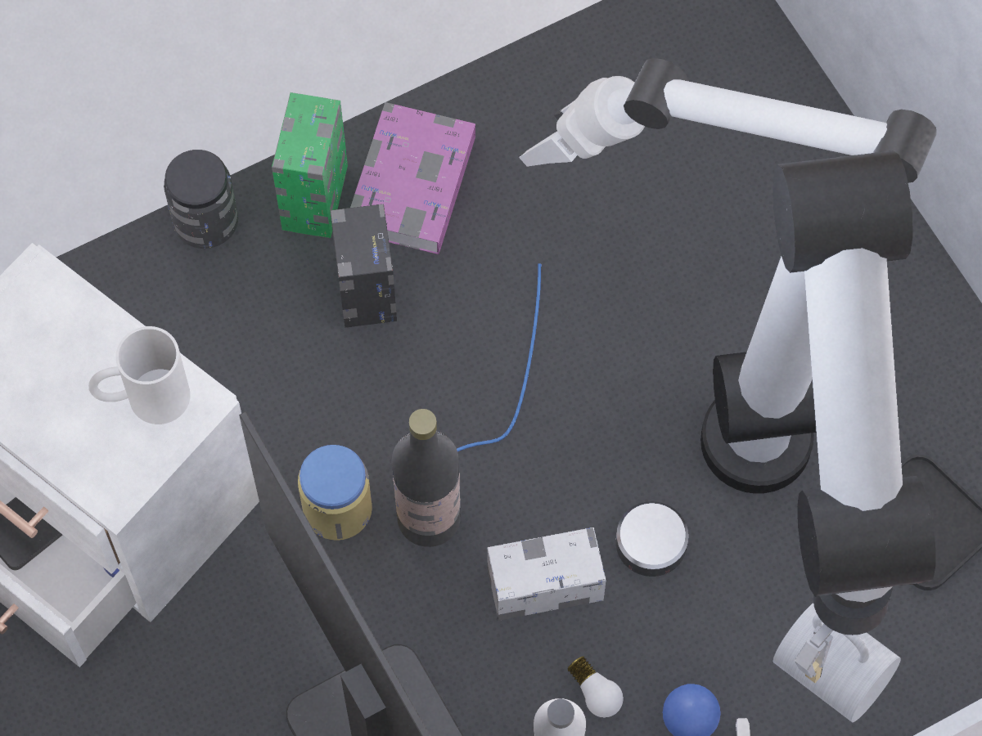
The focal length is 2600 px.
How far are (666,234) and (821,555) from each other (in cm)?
90.7

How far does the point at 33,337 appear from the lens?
9.433ft

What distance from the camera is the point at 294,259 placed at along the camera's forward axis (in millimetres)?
3249

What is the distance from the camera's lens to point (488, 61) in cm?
336.2

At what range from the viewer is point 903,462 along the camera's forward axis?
3.13m

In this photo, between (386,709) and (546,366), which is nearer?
(386,709)

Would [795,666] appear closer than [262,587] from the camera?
Yes

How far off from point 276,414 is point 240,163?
1.16m

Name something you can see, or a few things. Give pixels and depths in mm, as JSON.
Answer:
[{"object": "bottle", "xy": [426, 482], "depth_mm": 2917}, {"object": "jar", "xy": [335, 492], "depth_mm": 3001}]

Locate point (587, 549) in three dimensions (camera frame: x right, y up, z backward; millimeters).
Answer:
(112, -211, -3016)

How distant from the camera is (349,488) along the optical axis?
300.3cm

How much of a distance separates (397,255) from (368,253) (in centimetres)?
16.3

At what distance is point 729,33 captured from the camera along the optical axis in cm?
337.9

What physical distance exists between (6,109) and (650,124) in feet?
5.46

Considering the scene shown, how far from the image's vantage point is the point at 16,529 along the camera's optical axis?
3.08 m

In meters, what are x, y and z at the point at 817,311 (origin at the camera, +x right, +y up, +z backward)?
(0.305, 0.053, -2.429)

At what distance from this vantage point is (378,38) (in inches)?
170.82

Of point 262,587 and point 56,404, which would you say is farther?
point 262,587
